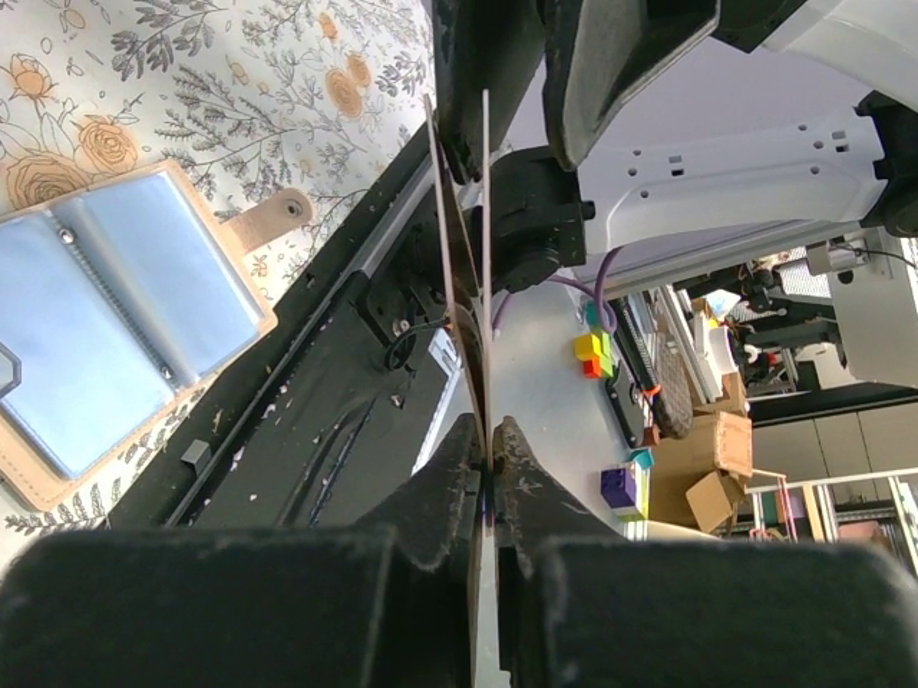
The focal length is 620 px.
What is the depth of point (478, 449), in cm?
11.9
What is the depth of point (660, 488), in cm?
314.8
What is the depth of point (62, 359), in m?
0.251
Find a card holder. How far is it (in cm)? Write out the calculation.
Pixel: (101, 280)
Opposite edges: (93, 187), (167, 409)
Apparent size = sqrt((167 - 93)^2 + (409 - 187)^2) = 234 px
Real size ≈ 10.5 cm
Depth = focal length * real size / apparent size = 620 * 10.5 / 234 = 27.8 cm
